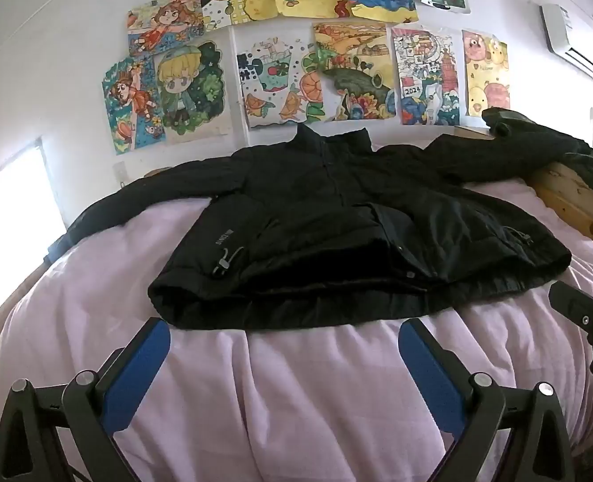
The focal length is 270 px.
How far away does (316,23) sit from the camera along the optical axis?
2.249ft

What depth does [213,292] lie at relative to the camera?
0.205 meters

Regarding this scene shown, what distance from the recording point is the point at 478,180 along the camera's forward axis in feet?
1.649

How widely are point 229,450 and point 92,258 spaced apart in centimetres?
30.4

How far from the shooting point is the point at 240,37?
0.702 metres

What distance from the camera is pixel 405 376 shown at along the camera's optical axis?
168 mm

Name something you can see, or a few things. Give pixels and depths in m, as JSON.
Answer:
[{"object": "pink bed", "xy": [324, 407], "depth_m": 0.158}, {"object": "black jacket", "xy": [346, 225], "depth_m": 0.226}]

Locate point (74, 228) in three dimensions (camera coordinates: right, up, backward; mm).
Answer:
(-409, 22, -378)

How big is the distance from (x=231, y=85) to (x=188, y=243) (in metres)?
0.728

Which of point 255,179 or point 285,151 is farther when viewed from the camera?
point 285,151

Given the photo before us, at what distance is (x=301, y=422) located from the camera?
0.494 ft

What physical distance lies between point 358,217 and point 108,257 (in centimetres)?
31.4

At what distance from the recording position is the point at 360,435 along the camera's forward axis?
139 mm

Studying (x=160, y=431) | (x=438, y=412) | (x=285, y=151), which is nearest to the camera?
(x=438, y=412)

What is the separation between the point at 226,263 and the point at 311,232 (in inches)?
3.25

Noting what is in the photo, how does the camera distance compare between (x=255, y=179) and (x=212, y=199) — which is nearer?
(x=212, y=199)

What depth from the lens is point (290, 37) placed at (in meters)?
0.712

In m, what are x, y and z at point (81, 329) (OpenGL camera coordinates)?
(-0.209, -0.088, -0.194)
